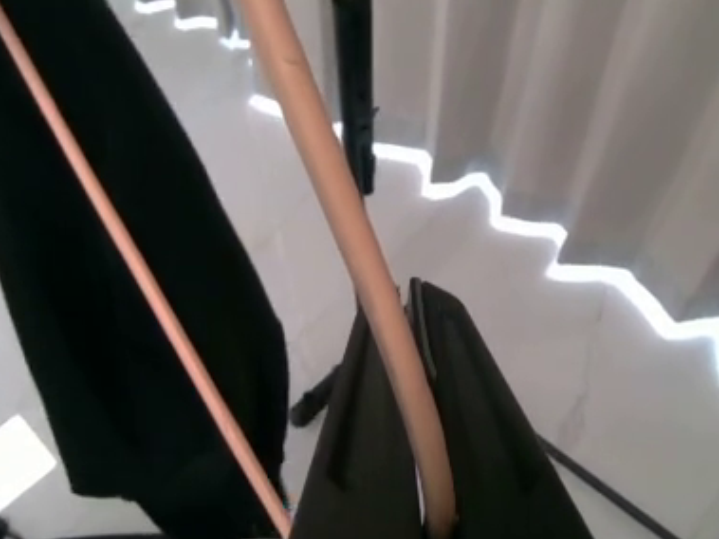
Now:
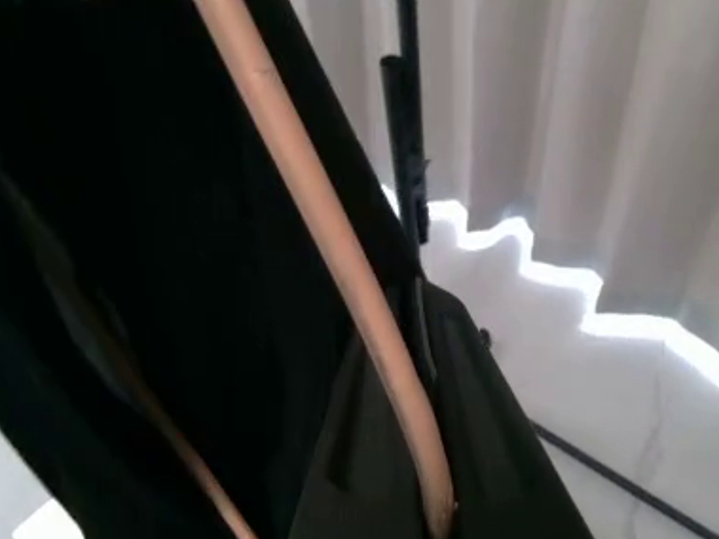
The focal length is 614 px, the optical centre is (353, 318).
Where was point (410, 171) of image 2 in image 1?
[357, 119]
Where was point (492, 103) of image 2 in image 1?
[455, 62]
